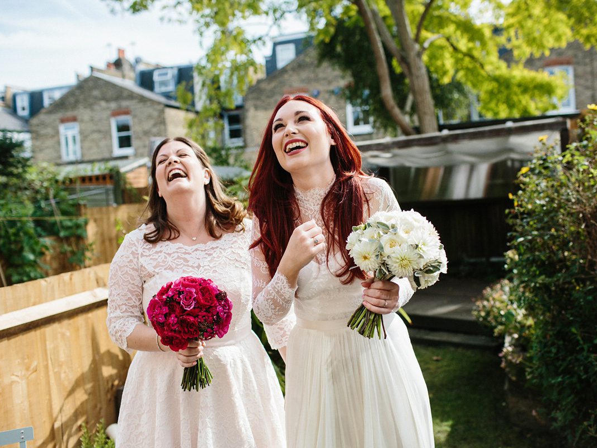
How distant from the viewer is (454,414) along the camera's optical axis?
3.93m

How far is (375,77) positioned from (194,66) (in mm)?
5517

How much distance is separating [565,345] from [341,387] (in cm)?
185

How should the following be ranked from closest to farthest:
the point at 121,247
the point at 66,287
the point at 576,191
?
the point at 121,247 → the point at 576,191 → the point at 66,287

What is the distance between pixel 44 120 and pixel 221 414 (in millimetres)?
23859

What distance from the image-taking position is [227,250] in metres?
2.28

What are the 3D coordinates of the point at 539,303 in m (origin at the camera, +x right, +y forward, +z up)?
(1.62, 2.95, -0.53)

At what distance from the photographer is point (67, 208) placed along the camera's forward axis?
7.27 meters

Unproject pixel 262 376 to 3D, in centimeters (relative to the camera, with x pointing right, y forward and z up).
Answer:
(-18, 221, -75)

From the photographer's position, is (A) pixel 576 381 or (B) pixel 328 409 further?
(A) pixel 576 381

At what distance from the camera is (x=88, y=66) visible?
22.7 m

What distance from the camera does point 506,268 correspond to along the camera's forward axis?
11.2ft

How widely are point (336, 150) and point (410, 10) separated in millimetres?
11542

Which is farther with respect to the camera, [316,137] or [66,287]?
[66,287]

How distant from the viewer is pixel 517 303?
3.21 m

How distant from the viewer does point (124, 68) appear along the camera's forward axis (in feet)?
85.3

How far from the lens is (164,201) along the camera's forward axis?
2.45 metres

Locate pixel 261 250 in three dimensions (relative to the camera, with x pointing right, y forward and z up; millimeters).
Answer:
(-159, 1929, -112)

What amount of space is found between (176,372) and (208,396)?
0.61 ft

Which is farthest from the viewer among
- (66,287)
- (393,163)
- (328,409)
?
(393,163)

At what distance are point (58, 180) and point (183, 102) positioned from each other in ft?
12.1

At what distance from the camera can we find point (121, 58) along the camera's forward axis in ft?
84.9

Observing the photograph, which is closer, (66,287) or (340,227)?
(340,227)
